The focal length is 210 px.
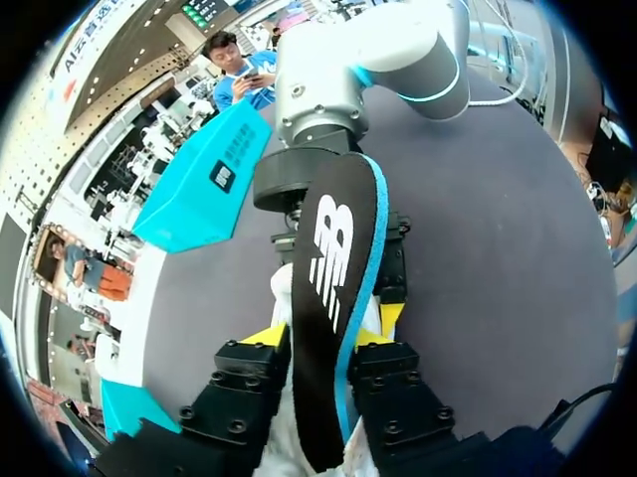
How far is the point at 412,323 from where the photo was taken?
7.20 inches

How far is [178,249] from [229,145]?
293 mm

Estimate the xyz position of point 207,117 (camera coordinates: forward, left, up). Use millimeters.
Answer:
(3869, 2602, 3001)

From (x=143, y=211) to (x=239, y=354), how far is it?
583 mm

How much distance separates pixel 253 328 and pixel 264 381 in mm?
213

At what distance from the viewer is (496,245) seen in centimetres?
16.9

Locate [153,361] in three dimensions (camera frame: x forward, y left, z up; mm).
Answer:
(342, 405, -293)

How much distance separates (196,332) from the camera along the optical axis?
312mm

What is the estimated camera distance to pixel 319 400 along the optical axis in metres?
0.082

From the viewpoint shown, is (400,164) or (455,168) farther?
(400,164)

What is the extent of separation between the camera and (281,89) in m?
0.170

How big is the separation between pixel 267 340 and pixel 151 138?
5893 mm

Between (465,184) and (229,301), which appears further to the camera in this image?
(229,301)

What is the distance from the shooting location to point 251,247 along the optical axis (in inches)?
13.36

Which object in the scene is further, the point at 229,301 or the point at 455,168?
the point at 229,301

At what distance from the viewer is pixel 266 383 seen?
6.9cm

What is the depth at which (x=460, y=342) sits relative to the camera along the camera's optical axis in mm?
150

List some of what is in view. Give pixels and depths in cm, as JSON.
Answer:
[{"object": "insole", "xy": [333, 248], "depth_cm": 8.2}]
